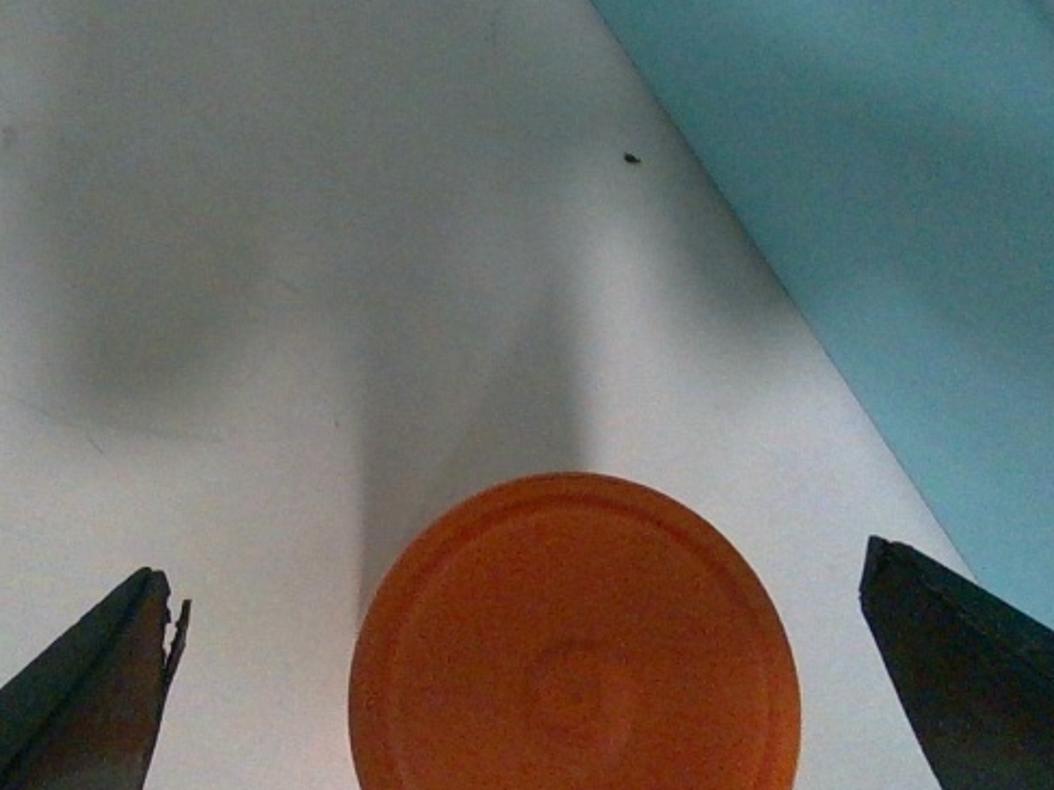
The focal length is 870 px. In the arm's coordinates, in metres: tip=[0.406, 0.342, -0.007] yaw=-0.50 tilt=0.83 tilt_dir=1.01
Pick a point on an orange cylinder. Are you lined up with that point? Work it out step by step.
Orange cylinder: at (574, 680)
Going straight down, the gripper lands at: (479, 575)
Offset right in the picture ≈ 0.007 m
Offset up in the picture ≈ -0.011 m
Picture right, in the arm's axes = (cos(yaw), sin(yaw)) = (cos(-0.50), sin(-0.50)) = (0.878, -0.479)
Picture up, in the arm's axes = (-sin(yaw), cos(yaw)) = (0.479, 0.878)
Move = offset right × picture right + offset up × picture up = 0.007 × (0.878, -0.479) + (-0.011) × (0.479, 0.878) = (0.001, -0.013) m
Goal = tip + move = (0.406, 0.342) + (0.001, -0.013) = (0.407, 0.329) m
Distance to move = √(0.001² + (-0.013)²) = 0.013 m
Lined up (within 0.02 m)? 0.013 < 0.02, so yes
